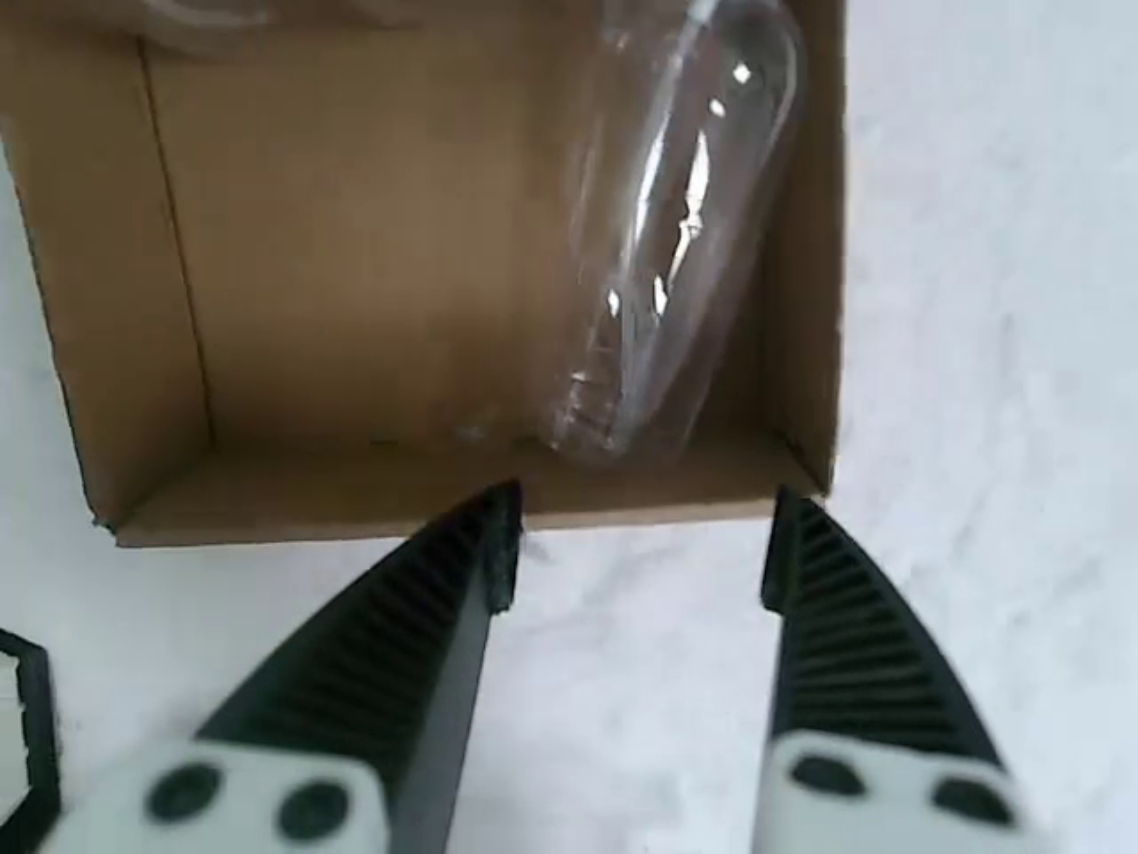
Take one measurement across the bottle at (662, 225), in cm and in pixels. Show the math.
Real span ≈ 4.8 cm
Edge pixels: (575, 208), (756, 245)
Span in pixels = √((756 - 575)² + (245 - 208)²) = 185 px
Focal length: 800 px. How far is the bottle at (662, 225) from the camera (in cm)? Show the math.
Distance = focal length · real span / span in pixels = 800 · 4.8 / 185 = 20.8 cm
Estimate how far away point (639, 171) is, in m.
0.209
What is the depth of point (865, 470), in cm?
22.6
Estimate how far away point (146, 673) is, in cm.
24.6
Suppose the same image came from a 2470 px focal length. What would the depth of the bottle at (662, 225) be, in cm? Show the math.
Distance = focal length · real span / span in pixels = 2470 · 4.8 / 185 = 64.1 cm
